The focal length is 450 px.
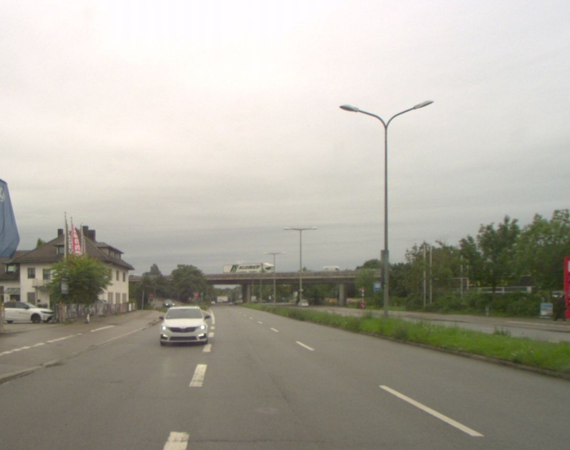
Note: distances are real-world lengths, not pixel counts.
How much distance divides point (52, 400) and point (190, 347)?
822 cm

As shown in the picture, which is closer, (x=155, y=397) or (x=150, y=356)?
(x=155, y=397)

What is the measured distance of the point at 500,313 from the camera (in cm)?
4378

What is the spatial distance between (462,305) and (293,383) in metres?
47.7

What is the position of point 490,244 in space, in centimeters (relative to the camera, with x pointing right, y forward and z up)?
(1764, 4746, -235)

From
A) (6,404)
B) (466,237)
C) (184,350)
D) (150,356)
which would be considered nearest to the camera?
(6,404)

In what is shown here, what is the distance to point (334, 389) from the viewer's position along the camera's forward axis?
828 cm

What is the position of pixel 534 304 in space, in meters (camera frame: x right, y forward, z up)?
(18.15, 39.78, -6.52)

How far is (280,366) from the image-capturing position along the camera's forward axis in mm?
10851

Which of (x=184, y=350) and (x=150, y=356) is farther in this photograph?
(x=184, y=350)

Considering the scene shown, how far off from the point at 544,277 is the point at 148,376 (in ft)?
132

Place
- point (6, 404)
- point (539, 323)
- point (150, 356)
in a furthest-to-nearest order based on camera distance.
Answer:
point (539, 323)
point (150, 356)
point (6, 404)

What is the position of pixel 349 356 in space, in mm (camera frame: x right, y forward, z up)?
(1610, 12635, -3609)

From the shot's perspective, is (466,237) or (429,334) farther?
(466,237)

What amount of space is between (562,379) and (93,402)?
27.0 ft

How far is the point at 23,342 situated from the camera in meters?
15.3

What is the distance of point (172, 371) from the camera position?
9.95 metres

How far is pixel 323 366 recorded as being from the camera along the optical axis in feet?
35.6

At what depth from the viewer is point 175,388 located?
27.0 ft

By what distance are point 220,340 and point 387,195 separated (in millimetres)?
10323

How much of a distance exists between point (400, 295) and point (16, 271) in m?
56.6

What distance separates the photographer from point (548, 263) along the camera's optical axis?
3891cm

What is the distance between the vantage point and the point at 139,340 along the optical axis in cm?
1804
